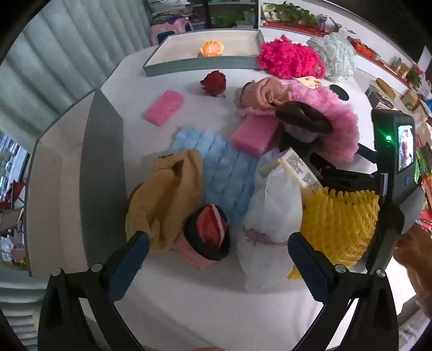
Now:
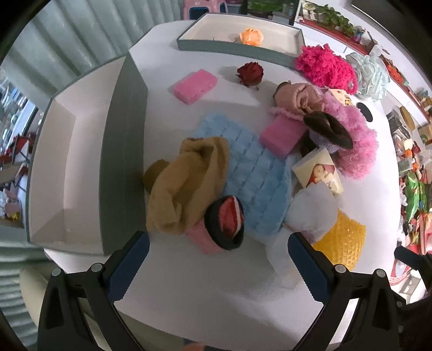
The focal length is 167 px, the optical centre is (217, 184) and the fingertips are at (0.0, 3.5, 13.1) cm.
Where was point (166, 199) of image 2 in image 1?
[140, 217]
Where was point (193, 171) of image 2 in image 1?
[168, 187]
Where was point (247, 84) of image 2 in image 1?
[214, 94]
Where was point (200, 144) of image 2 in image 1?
[171, 159]
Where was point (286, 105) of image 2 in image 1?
[253, 104]
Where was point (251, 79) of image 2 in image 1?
[215, 88]
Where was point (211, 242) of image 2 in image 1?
[196, 255]
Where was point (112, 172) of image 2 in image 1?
[97, 204]
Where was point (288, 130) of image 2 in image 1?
[260, 128]
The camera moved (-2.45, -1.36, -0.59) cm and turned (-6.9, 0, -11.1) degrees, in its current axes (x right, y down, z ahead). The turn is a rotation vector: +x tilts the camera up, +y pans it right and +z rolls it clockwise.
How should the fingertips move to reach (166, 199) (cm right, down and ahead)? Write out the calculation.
In image 1: (140, 217)
Lens distortion: too large to triangulate
Estimated depth ≈ 14.0 cm
Right of the camera ≈ -4.5 cm
Down from the camera ≈ 1.3 cm
Offset = (right, down, depth) − fingertips = (-4.5, 1.3, 14.0) − (0.0, 3.5, 13.1) = (-4.5, -2.2, 0.9) cm
Would closing now pinch that exact spot? no
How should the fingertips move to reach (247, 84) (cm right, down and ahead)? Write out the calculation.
In image 1: (214, 94)
Lens distortion: too large to triangulate
Estimated depth ≈ 23.9 cm
Right of the camera ≈ 5.1 cm
Down from the camera ≈ -16.7 cm
Offset = (right, down, depth) − fingertips = (5.1, -16.7, 23.9) − (0.0, 3.5, 13.1) = (5.1, -20.2, 10.8) cm
Would closing now pinch that exact spot? no
